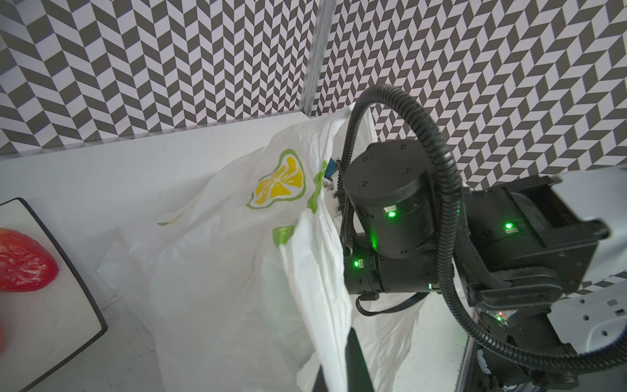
So how far away from us is pixel <230, 38> in this picture in millimetres? A rough figure will do.
Answer: That's 467 mm.
What depth does the camera see pixel <420, 193> at in millimetres? A rough figure will do.
Answer: The depth is 132 mm.
Which is farther out, pixel <546, 214> or pixel <562, 110>?
Answer: I'd go with pixel <562, 110>.
Which of pixel <128, 90> and pixel <85, 332> is the camera farther from?
Answer: Pixel <128, 90> lies farther out.
How far back from the lens is pixel <92, 113> in millimetres? A rough figure will do.
Answer: Looks like 381 mm.
Pixel <562, 110> to pixel <92, 113>, how far in millimetres? A rough figure will do.
Answer: Estimated: 872 mm.
